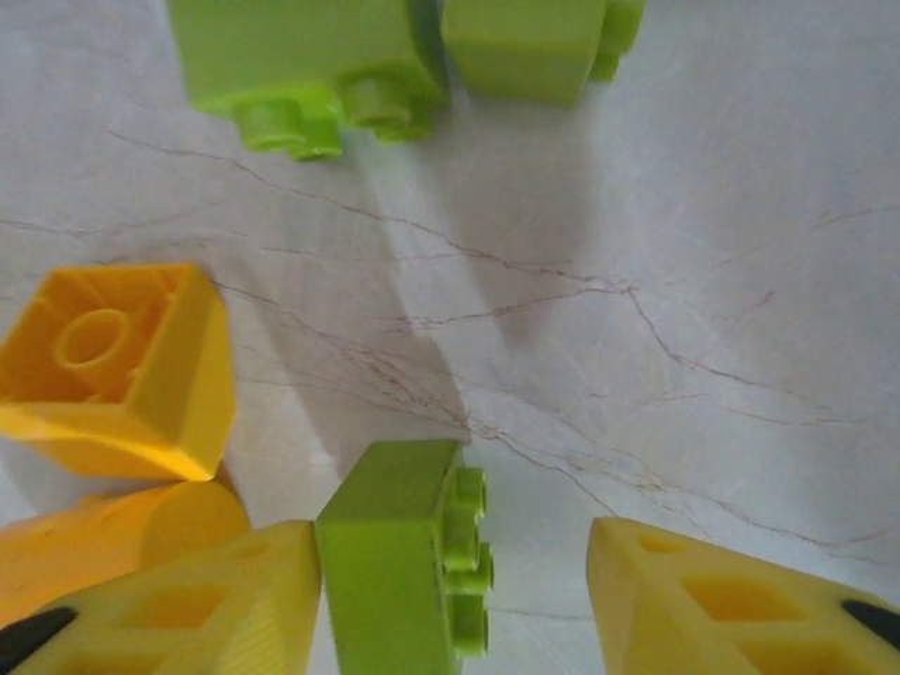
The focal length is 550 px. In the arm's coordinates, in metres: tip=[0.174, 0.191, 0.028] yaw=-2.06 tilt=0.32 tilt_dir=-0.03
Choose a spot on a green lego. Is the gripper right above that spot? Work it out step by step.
Green lego: at (393, 557)
Spot straight below the gripper: (452, 547)
Error right in the picture ≈ -0.007 m
Error up in the picture ≈ 0.004 m
Picture right, in the arm's axes = (cos(yaw), sin(yaw)) = (cos(-2.06), sin(-2.06)) = (-0.470, -0.883)
Picture up, in the arm's axes = (-sin(yaw), cos(yaw)) = (0.883, -0.470)
Move = error right × picture right + error up × picture up = -0.007 × (-0.470, -0.883) + 0.004 × (0.883, -0.470) = (0.007, 0.004) m
Goal = tip + move = (0.174, 0.191) + (0.007, 0.004) = (0.181, 0.195) m
Length of the move = √(0.007² + 0.004²) = 0.008 m
Lined up (within 0.02 m)? 0.008 < 0.02, so yes
